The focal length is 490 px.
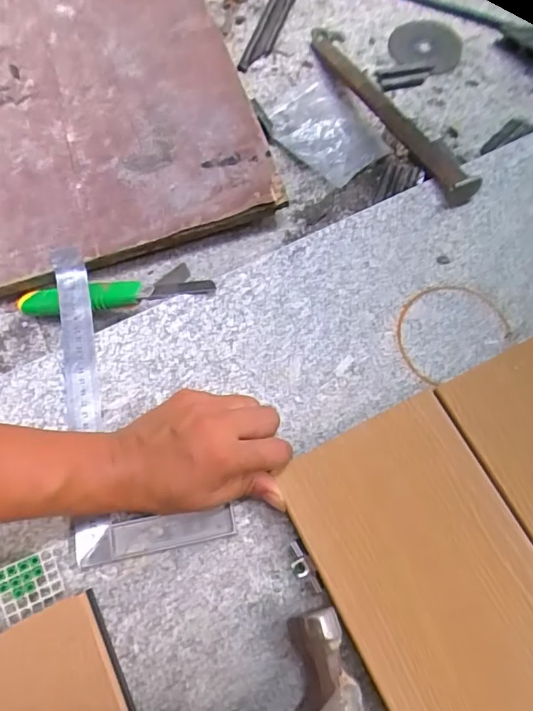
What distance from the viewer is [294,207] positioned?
0.57 metres

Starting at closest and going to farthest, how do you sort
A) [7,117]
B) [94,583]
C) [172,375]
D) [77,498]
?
[77,498]
[94,583]
[172,375]
[7,117]

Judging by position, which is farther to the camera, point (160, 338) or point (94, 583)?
point (160, 338)

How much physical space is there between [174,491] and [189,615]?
0.10 metres

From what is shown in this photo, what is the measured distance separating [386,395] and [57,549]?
0.953 ft

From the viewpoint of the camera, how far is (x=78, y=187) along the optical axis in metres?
0.53

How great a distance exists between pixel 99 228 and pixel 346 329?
0.907 ft

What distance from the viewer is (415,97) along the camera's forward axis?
2.037 ft

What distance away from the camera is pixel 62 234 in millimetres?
510

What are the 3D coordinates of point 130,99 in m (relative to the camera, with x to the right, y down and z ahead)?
(-0.161, -0.302, 0.580)

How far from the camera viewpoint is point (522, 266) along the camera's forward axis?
18.01 inches

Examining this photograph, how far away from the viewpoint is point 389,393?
419mm

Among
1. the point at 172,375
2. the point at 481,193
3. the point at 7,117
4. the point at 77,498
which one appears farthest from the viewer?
the point at 7,117

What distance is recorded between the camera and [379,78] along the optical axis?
24.76 inches

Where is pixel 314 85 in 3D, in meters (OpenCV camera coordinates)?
(0.061, -0.345, 0.628)

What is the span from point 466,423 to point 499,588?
0.12 metres

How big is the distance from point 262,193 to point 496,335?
273 mm

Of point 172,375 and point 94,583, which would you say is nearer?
point 94,583

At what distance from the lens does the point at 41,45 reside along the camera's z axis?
1.897 feet

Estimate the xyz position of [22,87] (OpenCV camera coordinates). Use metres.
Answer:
(-0.285, -0.313, 0.576)

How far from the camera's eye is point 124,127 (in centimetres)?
56.3

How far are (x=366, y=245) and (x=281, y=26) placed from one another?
1.302ft

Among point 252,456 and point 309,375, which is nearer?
point 252,456
